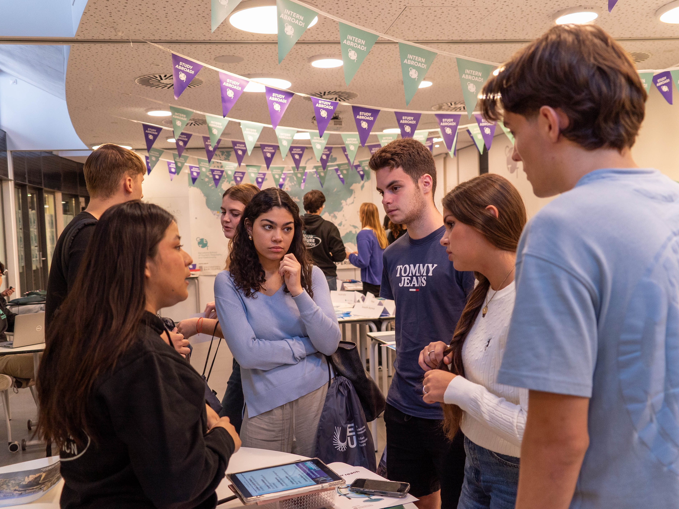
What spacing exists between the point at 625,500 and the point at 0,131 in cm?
1093

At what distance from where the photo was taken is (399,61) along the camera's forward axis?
16.5 feet

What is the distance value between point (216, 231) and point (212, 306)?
800 cm

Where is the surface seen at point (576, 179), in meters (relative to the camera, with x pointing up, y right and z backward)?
(0.10, 0.32, -0.74)

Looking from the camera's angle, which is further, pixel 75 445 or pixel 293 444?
pixel 293 444

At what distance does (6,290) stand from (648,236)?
7044 millimetres

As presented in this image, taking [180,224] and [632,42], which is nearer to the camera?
[632,42]

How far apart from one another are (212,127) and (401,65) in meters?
3.25

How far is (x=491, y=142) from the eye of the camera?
6.23 m

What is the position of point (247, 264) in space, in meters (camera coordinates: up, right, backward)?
(-0.04, -0.36, -2.05)

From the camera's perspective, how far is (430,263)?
6.35ft

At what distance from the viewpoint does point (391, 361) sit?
440 cm

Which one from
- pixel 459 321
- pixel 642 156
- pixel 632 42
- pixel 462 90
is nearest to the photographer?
pixel 459 321

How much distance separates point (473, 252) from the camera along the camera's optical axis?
4.70 ft

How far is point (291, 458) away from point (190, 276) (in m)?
8.16

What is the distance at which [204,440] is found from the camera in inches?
43.5

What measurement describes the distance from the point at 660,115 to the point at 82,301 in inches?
253

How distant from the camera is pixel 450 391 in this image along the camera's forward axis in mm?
1253

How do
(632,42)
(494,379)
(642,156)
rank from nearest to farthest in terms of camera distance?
(494,379)
(632,42)
(642,156)

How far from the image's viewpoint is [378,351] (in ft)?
19.0

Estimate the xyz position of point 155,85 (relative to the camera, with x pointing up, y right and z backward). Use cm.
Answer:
(175, -191, -547)

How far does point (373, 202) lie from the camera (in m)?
10.9

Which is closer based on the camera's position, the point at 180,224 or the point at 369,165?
the point at 369,165
